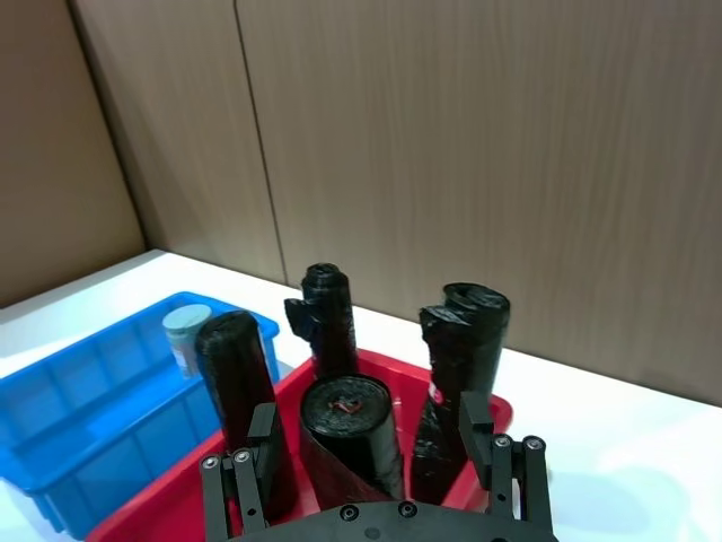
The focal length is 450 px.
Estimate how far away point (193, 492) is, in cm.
30.9
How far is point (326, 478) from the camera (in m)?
0.203
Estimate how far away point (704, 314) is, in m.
0.375
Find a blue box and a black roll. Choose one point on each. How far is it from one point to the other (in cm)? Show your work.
Blue box: pixel (104, 414), depth ≈ 46.2 cm
Black roll: pixel (350, 445), depth ≈ 19.5 cm
Gap in the image plane ≈ 27.3 cm
Depth gap = 46.2 − 19.5 = 26.7 cm
Total distance = √(gap in the image plane² + depth gap²) = √(27.3² + 26.7²) = 38.2 cm
